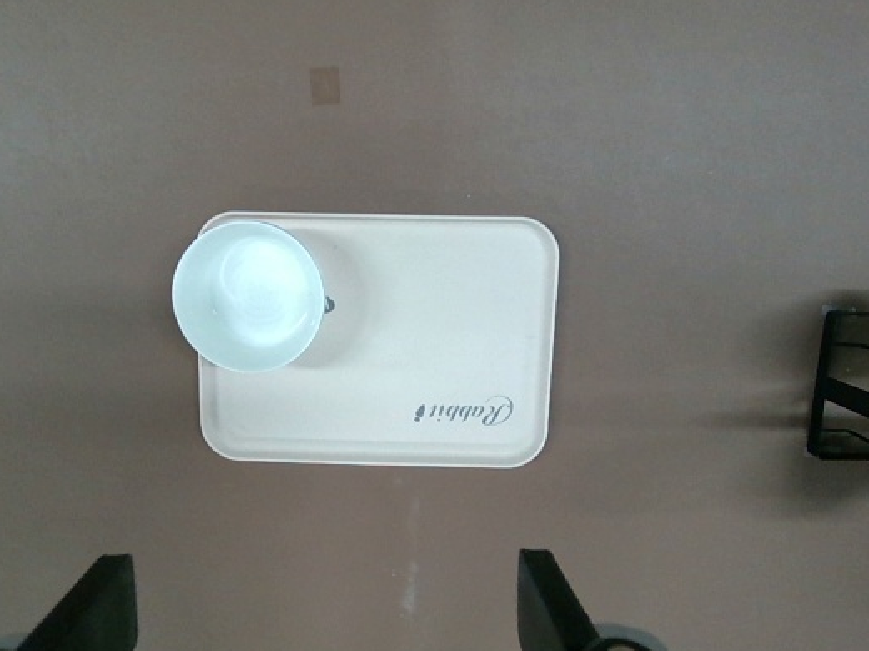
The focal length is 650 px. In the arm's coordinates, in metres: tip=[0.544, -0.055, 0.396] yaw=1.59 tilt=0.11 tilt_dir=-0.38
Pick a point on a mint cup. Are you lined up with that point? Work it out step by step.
Mint cup: pixel (249, 287)
Spot straight below the gripper: (379, 302)
Error right in the image ~ -0.109 m
Error up in the image ~ 0.016 m
Image right, in the arm's axes = (cos(yaw), sin(yaw)) = (cos(1.59), sin(1.59)) = (-0.019, 1.000)
Image up, in the arm's axes = (-sin(yaw), cos(yaw)) = (-1.000, -0.019)
Move = error right * image right + error up * image up = -0.109 * (-0.019, 1.000) + 0.016 * (-1.000, -0.019) = (-0.014, -0.109) m
New position = tip + move = (0.544, -0.055) + (-0.014, -0.109) = (0.530, -0.164) m
Length of the move = sqrt((-0.014)**2 + (-0.109)**2) = 0.110 m
Lined up (within 0.02 m)? 0.110 >= 0.02, so no
